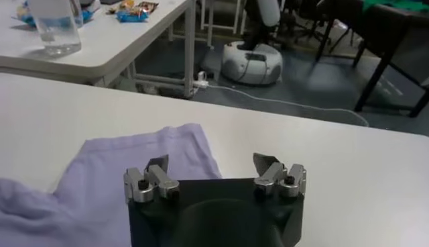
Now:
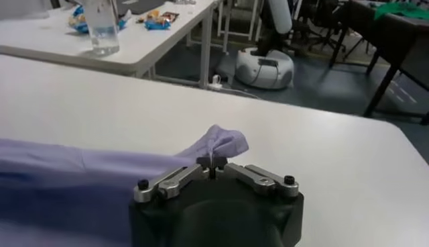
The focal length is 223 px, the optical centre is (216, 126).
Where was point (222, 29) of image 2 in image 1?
[206, 22]
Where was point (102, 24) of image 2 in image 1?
[52, 16]
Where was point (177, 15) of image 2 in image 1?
[156, 5]
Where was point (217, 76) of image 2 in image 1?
[203, 73]
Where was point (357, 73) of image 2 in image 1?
[344, 66]
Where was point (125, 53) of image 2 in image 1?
[89, 52]
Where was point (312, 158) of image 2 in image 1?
[354, 204]
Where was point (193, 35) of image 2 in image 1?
[175, 28]
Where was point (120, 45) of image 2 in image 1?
[83, 43]
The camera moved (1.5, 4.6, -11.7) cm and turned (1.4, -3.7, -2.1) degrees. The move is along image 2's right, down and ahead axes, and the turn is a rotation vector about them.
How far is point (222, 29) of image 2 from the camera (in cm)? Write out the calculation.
Same point in image 1: (206, 22)
Lens distortion: small
Corrected for the turn = (206, 22) rotated by (-1.4, 3.7, 2.1) degrees = (224, 29)
Disparity in x = 224 - 222 = 2 px, too small to triangulate
Depth ≈ 373.0 cm
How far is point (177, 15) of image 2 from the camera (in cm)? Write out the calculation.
Same point in image 1: (156, 5)
Lens distortion: small
Corrected for the turn = (156, 5) rotated by (-1.4, 3.7, 2.1) degrees = (176, 12)
Disparity in y = 12 - 15 = -3 px, too small to triangulate
Depth ≈ 102.1 cm
